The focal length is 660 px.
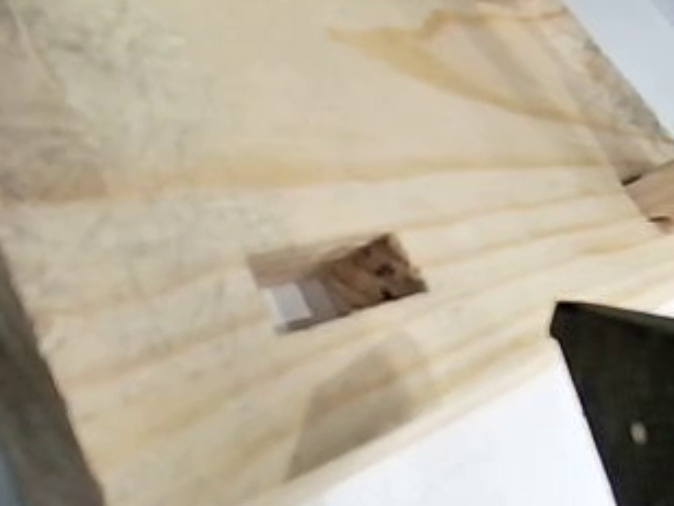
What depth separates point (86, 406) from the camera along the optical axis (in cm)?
7.5

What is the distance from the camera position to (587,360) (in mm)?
96

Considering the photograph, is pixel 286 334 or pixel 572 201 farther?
pixel 572 201

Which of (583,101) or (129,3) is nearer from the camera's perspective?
(129,3)

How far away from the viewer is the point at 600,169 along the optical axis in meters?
0.21

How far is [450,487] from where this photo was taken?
0.13m

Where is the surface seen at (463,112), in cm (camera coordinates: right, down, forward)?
(3.1, -3.5, 17.9)

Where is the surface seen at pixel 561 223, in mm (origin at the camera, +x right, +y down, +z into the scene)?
(55, -7, 178)

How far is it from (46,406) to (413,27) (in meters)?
0.15

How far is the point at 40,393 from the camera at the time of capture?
0.254 ft

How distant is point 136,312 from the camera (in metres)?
0.09

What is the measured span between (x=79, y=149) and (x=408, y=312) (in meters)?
0.06

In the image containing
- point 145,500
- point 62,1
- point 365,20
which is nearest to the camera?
point 145,500

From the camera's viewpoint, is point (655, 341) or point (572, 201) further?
point (572, 201)

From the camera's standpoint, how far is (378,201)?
13.4 cm

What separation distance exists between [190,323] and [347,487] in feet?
0.16

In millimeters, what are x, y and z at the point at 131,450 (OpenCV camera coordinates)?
(-25, 24, 76)

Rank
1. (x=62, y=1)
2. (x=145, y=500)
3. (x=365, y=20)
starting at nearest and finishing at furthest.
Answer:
1. (x=145, y=500)
2. (x=62, y=1)
3. (x=365, y=20)

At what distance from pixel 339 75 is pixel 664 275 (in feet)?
0.36

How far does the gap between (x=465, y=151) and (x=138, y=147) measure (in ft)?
0.29

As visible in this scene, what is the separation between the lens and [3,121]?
0.295ft

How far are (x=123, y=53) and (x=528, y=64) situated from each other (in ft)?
0.49

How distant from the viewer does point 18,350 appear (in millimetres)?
79
